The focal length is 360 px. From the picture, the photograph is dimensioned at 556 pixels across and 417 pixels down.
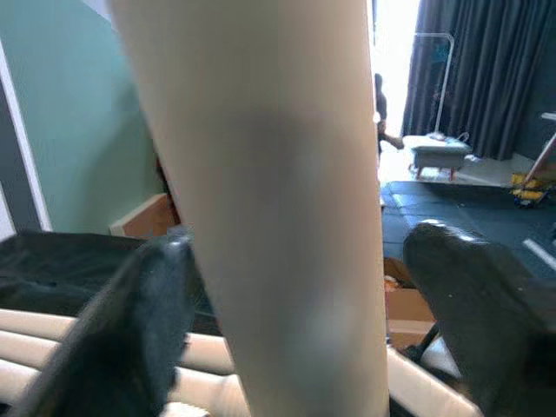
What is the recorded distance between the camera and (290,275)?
0.07 meters

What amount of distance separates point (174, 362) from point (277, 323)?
23 mm

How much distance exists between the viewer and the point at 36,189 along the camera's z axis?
809mm

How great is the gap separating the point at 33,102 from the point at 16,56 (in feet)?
0.32

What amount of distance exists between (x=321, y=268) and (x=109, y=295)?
0.128ft

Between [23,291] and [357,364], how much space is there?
1.897 ft

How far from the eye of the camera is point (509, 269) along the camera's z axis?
66 millimetres

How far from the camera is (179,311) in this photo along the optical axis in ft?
0.24

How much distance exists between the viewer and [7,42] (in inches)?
28.82

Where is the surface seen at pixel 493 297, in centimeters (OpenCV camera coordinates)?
(4.0, 1.7, 6.5)

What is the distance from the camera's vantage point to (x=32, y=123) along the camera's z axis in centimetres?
80.2

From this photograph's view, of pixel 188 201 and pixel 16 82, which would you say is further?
pixel 16 82

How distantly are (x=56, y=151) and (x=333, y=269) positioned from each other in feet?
3.29

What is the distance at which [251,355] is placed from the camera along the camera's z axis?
0.266ft

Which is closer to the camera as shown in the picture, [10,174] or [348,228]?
[348,228]

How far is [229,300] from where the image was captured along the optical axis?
72 millimetres

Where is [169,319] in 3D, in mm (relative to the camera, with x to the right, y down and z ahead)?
(-22, 22, 70)

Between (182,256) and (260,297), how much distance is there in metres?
0.02

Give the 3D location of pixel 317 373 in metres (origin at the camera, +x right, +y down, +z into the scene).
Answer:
(0.008, 0.037, 0.078)

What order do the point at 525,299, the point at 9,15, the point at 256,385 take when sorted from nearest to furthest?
the point at 525,299
the point at 256,385
the point at 9,15

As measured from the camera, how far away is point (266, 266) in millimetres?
65

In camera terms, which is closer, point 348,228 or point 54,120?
point 348,228

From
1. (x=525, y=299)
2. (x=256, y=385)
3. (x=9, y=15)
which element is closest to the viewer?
(x=525, y=299)
